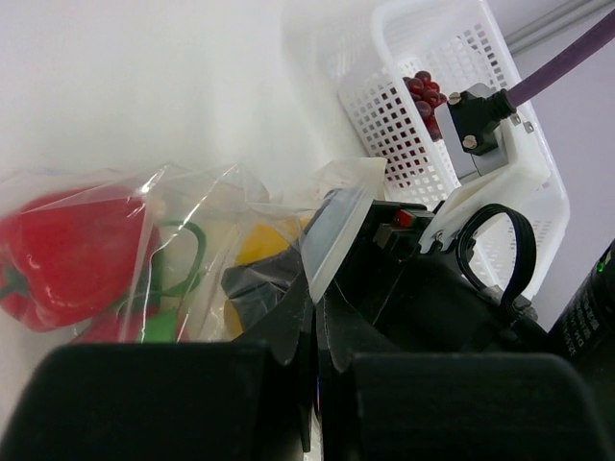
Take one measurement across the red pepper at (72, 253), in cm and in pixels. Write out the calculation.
Real size ≈ 9.2 cm
Edges: (72, 190), (72, 324)
Size in the image = 324 - 190 = 134 px
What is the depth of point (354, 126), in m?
0.436
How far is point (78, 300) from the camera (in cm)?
23.3
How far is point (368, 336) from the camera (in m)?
0.085
